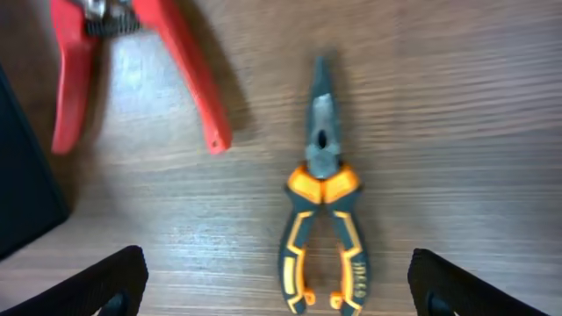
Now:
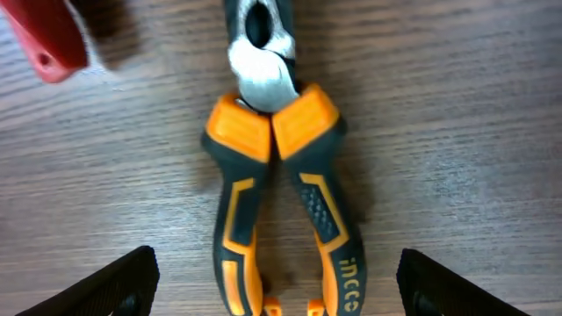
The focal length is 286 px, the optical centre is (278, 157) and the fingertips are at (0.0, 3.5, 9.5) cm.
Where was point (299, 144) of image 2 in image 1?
[336, 196]
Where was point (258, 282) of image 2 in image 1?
[303, 275]
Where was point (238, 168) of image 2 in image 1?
[302, 205]
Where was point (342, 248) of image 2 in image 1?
[357, 256]
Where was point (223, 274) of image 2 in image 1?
[285, 265]
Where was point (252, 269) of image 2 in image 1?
[300, 267]
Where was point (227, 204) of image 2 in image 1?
[293, 224]
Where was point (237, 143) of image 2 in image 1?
[303, 193]
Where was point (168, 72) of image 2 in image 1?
[268, 149]
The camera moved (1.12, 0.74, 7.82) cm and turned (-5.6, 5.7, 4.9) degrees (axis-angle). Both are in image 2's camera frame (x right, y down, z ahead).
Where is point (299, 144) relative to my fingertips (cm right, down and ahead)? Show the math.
Same point in image 1: (336, 196)
Lens distortion: small
Without the rotation = (336, 196) rotated by (5.6, -5.7, -4.9) degrees = (308, 164)
Shift in y = 164 − 144 = 20 px
Pixels from centre = 164 − 157 = 7 px
Depth = (focal length × move down − pixels from centre × move ahead) / shift = (286 × 0.74 − 7 × 7.82) / 20 = (211.64 − 54.74) / 20 = 156.9 / 20 = 7.8 cm
Right of the camera = (x − centre x) × depth / focal length = (299 − 278) × 7.8 / 286 = 0.6 cm
Down from the camera = (y − centre y) × depth / focal length = (144 − 157) × 7.8 / 286 = -0.4 cm
From the fingertips = (right, down, depth) − fingertips = (0.6, -0.4, 7.8) − (0.0, 3.5, 9.5) = (0.6, -3.9, -1.7) cm
Between the fingers? no
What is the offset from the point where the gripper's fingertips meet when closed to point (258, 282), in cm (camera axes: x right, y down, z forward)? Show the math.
Same point in image 1: (303, 275)
Lens distortion: small
Without the rotation = (303, 275) rotated by (5.6, -5.7, -4.9) degrees = (283, 242)
Shift in y = 242 − 282 = -40 px
Pixels from centre = 242 − 157 = 85 px
Depth = (focal length × move down − pixels from centre × move ahead) / shift = (286 × 0.74 − 85 × 7.82) / (-40) = (211.64 − 664.7) / (-40) = -453.06 / (-40) = 11.3 cm
Right of the camera = (x − centre x) × depth / focal length = (258 − 278) × 11.3 / 286 = -0.8 cm
Down from the camera = (y − centre y) × depth / focal length = (282 − 157) × 11.3 / 286 = 4.9 cm
From the fingertips = (right, down, depth) − fingertips = (-0.8, 4.9, 11.3) − (0.0, 3.5, 9.5) = (-0.8, 1.4, 1.8) cm
Between the fingers? no
